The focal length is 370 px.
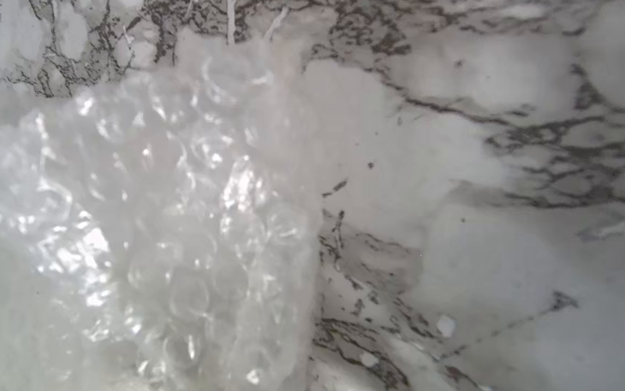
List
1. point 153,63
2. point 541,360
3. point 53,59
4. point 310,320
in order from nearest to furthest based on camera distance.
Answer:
1. point 541,360
2. point 310,320
3. point 153,63
4. point 53,59

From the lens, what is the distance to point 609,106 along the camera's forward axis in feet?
0.343

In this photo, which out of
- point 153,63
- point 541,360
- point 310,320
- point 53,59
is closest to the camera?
point 541,360

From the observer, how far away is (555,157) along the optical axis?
10.7cm

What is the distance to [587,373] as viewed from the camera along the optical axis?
10.1cm

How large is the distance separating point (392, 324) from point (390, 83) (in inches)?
2.64

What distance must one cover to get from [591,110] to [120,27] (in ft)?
0.569

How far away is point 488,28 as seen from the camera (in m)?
0.114

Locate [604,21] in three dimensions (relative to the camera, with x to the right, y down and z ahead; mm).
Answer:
(64, -36, 106)

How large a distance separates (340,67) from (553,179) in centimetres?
6.4

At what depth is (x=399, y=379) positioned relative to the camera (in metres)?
0.115

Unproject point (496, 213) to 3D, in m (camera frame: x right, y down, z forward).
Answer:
(0.046, 0.005, 0.110)

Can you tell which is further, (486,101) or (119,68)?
(119,68)

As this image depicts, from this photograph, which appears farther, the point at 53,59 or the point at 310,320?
the point at 53,59

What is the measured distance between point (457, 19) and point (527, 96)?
0.087 feet

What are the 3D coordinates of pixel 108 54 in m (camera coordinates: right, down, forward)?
(-0.099, -0.064, 0.168)

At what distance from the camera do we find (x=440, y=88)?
0.117 meters

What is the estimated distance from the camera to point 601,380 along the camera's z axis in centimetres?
10.0

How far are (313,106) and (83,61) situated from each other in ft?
0.428

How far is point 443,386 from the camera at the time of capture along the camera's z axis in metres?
0.111

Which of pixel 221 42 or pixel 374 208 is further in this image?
pixel 221 42

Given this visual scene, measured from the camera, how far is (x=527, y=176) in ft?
0.356
